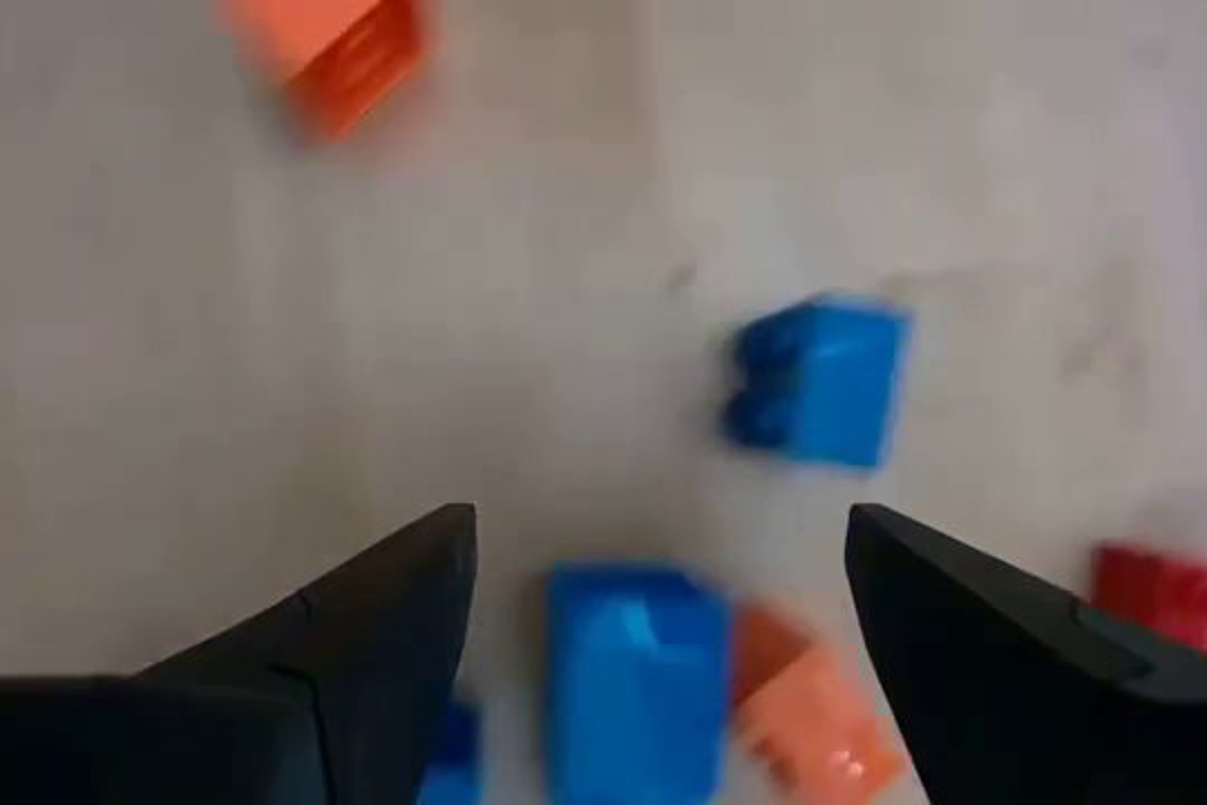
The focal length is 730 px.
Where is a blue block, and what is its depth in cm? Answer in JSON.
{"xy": [638, 692], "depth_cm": 12.9}
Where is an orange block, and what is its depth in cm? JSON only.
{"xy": [805, 718], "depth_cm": 13.3}
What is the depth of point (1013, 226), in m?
0.177
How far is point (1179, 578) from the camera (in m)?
0.162
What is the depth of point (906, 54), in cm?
17.3
